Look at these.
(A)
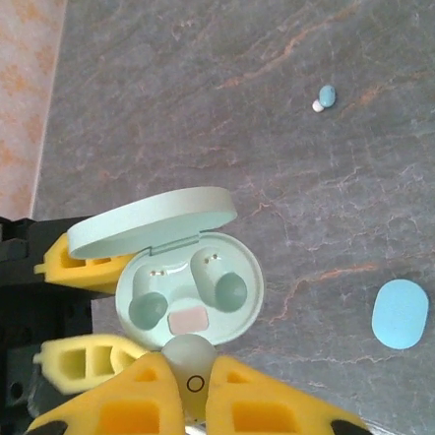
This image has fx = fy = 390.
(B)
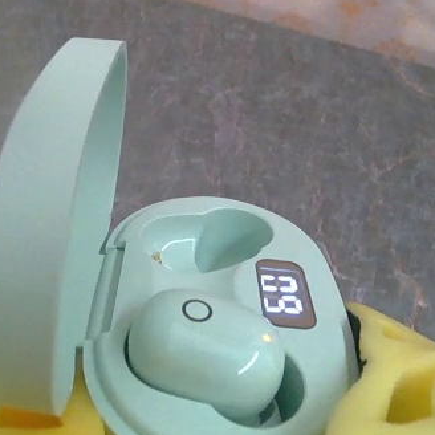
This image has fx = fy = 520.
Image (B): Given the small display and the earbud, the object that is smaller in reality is the small display.
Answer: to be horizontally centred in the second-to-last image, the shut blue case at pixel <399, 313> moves left.
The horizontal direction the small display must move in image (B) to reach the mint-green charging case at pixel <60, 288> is left.
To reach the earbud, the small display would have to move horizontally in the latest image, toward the left.
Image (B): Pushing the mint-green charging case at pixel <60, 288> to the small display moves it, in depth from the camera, farther
